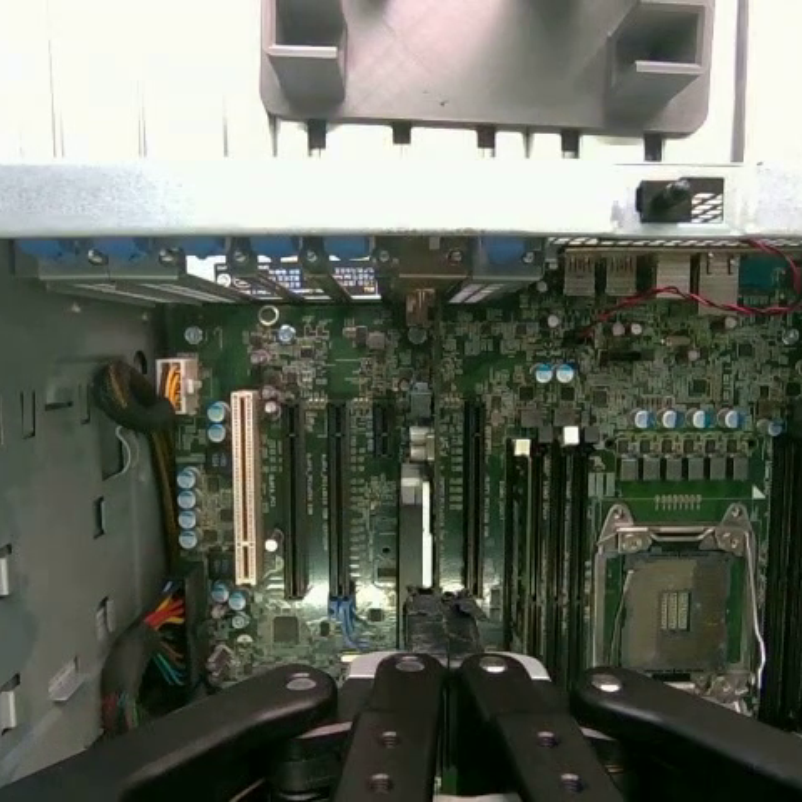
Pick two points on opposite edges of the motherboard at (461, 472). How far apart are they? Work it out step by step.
True size ≈ 27.8 cm
Endpoints: (177, 465), (776, 481)
Size in the image = √((776 − 177)² + (481 − 465)²) = 599 px
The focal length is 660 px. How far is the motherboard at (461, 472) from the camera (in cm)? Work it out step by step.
Distance from the camera = focal length × true size ÷ size in the image = 660 × 27.8 ÷ 599 = 30.6 cm
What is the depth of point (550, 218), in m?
0.14
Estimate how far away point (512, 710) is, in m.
0.09
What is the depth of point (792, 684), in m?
0.31
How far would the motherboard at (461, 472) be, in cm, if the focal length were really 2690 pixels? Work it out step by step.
Distance from the camera = focal length × true size ÷ size in the image = 2690 × 27.8 ÷ 599 = 124.8 cm
